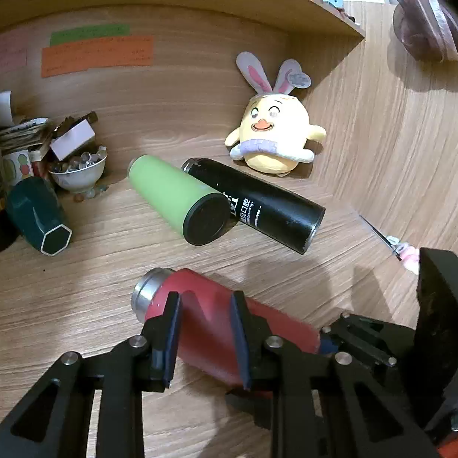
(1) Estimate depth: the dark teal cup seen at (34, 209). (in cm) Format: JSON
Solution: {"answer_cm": 20}
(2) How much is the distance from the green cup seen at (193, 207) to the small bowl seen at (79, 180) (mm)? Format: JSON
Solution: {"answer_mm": 215}
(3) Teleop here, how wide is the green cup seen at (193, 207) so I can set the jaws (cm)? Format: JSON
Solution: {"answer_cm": 6}
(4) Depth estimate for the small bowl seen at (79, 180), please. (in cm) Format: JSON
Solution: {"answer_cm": 31}
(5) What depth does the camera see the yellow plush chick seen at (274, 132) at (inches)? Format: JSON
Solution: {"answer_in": 15}
